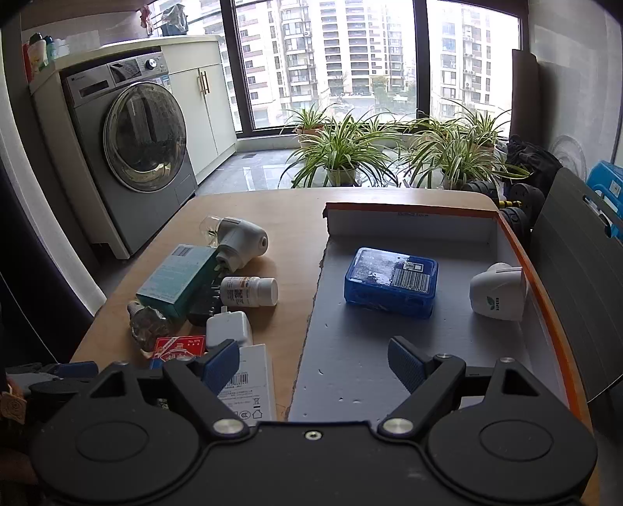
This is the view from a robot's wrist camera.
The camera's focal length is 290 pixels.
- Measured side to side, is the blue box larger than 20 cm? Format: JSON
- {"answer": false}
- Measure the washing machine located at (132, 155) to the blue box located at (389, 281), straight line. (in centimeters) Format: JSON
- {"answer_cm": 108.6}
- What depth does the camera see the washing machine at in centimeters? Format: JSON
- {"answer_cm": 88.4}
